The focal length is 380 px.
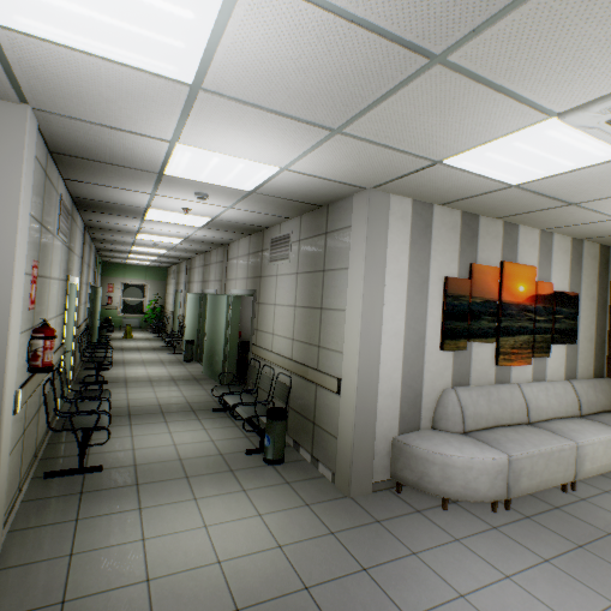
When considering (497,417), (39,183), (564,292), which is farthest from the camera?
(564,292)

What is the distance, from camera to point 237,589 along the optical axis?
2763mm

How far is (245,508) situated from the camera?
3.81 meters

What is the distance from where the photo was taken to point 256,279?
734 cm

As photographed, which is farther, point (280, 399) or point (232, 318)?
point (232, 318)

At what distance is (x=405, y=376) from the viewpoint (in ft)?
14.5

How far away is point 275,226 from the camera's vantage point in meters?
6.59

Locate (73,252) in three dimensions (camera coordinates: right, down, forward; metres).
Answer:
(-3.85, -0.89, 6.53)

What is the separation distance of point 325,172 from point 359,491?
3332 mm

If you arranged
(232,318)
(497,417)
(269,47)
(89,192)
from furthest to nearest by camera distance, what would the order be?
1. (232,318)
2. (89,192)
3. (497,417)
4. (269,47)

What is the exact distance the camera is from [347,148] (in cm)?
305

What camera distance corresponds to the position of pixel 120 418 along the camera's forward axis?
6241mm

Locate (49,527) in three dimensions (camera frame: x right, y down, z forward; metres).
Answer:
(-2.14, 1.86, 3.37)

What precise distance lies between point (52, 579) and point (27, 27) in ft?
11.2

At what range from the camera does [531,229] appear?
5325 mm

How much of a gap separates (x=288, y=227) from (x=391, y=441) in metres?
3.49

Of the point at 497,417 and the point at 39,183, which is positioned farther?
the point at 497,417

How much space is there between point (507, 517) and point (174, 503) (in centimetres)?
330

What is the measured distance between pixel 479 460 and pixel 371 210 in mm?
2792

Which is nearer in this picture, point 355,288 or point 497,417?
point 355,288

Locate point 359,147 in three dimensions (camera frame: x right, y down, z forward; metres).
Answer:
(0.43, -1.27, 3.01)

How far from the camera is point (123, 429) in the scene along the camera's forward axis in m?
5.77

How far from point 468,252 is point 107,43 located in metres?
4.25
